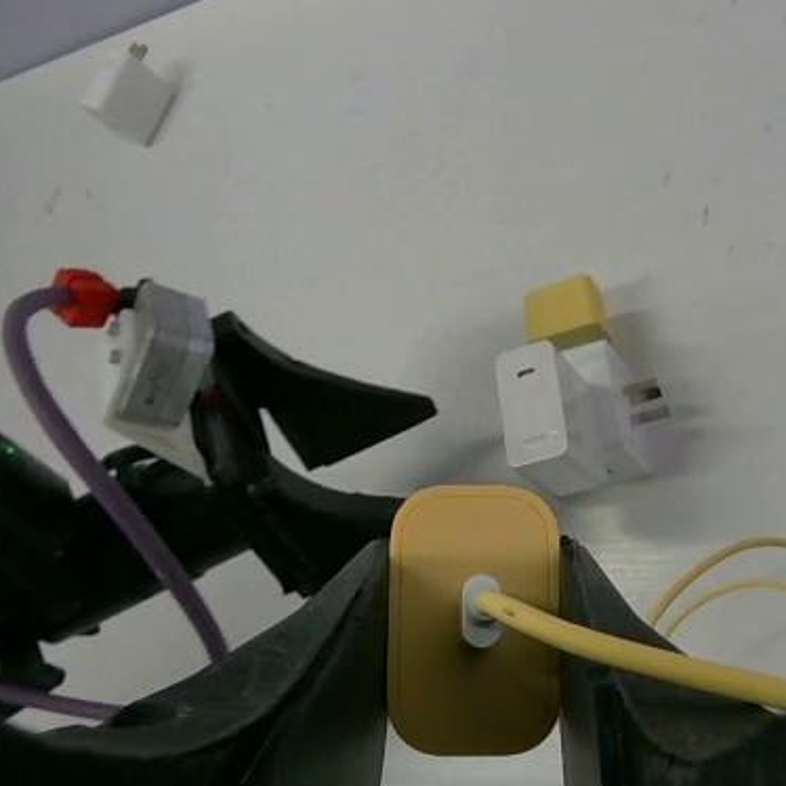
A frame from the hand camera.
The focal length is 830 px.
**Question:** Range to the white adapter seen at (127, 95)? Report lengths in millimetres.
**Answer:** approximately 677 mm

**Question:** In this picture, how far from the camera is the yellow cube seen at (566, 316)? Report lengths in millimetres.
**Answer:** approximately 437 mm

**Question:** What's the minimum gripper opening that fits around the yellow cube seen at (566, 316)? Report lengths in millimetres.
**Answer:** approximately 42 mm

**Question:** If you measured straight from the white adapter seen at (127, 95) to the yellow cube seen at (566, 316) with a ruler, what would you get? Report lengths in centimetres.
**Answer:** approximately 47.8 cm

